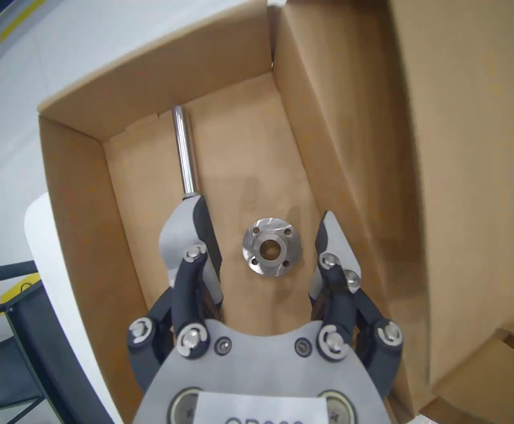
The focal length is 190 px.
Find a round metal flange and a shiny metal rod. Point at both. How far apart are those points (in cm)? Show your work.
Round metal flange: at (272, 253), depth ~ 18.4 cm
Shiny metal rod: at (183, 150), depth ~ 18.0 cm
Offset in the image plane ~ 12.9 cm
Depth offset = 18.4 - 18.0 = 0.4 cm
Total distance = sqrt(offset in the image plane**2 + depth offset**2) = sqrt(12.9**2 + 0.4**2) = 12.9 cm
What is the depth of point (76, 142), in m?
0.162
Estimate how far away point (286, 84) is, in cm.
15.9
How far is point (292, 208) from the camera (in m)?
0.186
